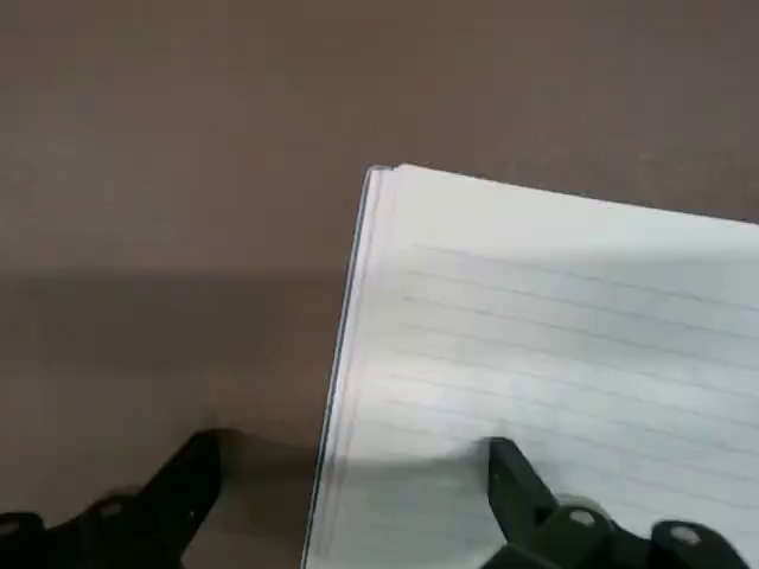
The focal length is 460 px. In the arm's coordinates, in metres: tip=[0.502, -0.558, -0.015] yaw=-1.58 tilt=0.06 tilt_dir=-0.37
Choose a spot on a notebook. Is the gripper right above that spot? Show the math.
Notebook: at (581, 328)
Where the gripper would land: (357, 440)
Offset right in the image: about 0.068 m
Offset up in the image: about 0.041 m
Image right, in the arm's axes = (cos(yaw), sin(yaw)) = (cos(-1.58), sin(-1.58)) = (-0.009, -1.000)
Image up, in the arm's axes = (-sin(yaw), cos(yaw)) = (1.000, -0.009)
Move = offset right * image right + offset up * image up = 0.068 * (-0.009, -1.000) + 0.041 * (1.000, -0.009) = (0.040, -0.068) m
Target = tip + move = (0.502, -0.558) + (0.040, -0.068) = (0.542, -0.626) m
Length of the move = sqrt(0.040^2 + (-0.068)^2) = 0.079 m
Lined up (within 0.02 m)? 0.079 >= 0.02, so no
